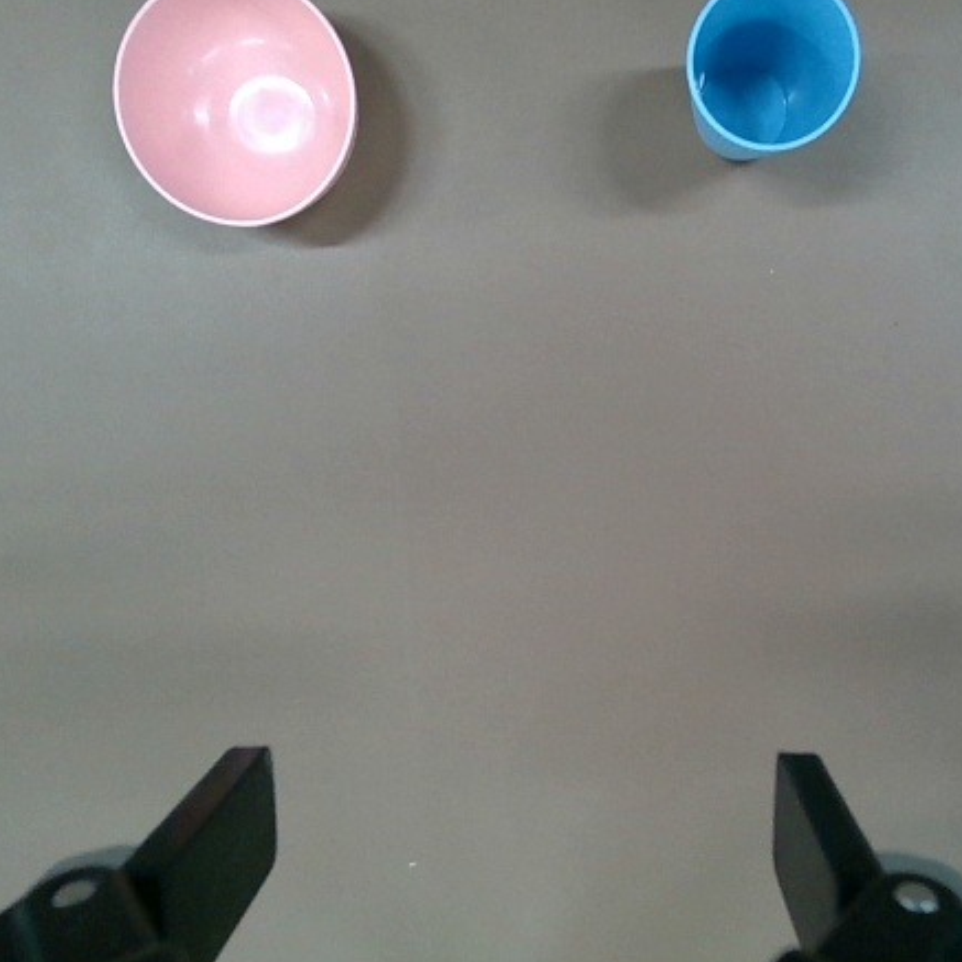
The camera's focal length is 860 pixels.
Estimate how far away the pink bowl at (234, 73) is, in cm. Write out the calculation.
True span ≈ 13.4 cm
Edges: (115, 96), (355, 96)
Span in pixels = 355 - 115 = 240 px
Distance = focal length × true span / span in pixels = 860 × 13.4 / 240 = 48.0 cm
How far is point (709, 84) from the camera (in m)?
0.506
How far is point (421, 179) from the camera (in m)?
0.526
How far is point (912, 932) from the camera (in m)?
0.097
